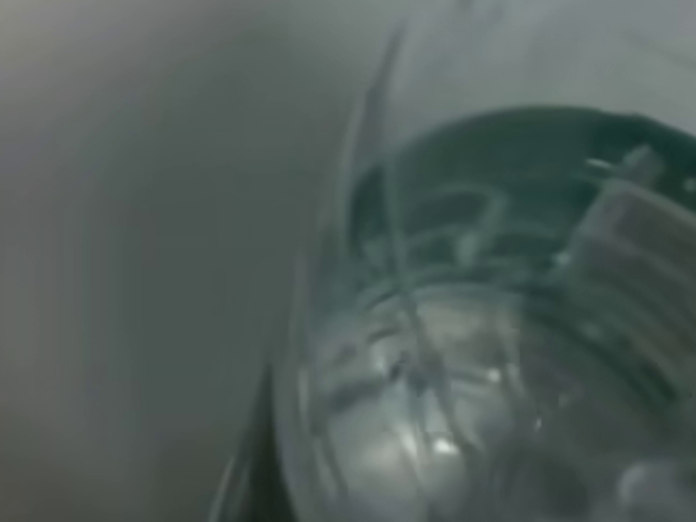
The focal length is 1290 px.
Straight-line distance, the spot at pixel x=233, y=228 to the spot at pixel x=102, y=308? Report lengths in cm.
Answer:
2.2 centimetres
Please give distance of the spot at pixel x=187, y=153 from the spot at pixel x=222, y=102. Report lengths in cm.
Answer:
1.1 centimetres
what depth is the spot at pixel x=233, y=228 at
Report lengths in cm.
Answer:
18.6 centimetres
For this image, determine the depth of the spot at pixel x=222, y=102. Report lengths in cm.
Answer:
19.7 centimetres
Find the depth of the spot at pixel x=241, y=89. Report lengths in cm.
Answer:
19.9 centimetres
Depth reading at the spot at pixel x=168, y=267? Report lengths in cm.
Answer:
18.1 centimetres
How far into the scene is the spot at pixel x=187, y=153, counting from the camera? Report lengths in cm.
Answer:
19.1 centimetres
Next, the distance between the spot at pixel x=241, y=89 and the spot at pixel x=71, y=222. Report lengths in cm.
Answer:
3.5 centimetres
